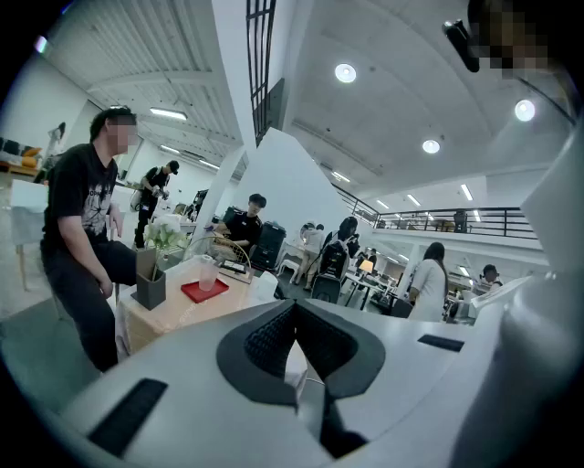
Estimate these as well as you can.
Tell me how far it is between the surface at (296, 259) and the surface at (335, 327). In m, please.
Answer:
3.42 m
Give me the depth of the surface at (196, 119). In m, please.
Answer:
2.11 m
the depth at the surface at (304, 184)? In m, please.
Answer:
3.61 m
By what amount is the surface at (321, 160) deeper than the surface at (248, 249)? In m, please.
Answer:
3.57 m
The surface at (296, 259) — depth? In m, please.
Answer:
3.43 m
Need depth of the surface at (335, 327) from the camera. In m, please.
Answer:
0.07 m
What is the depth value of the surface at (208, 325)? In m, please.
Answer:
0.06 m
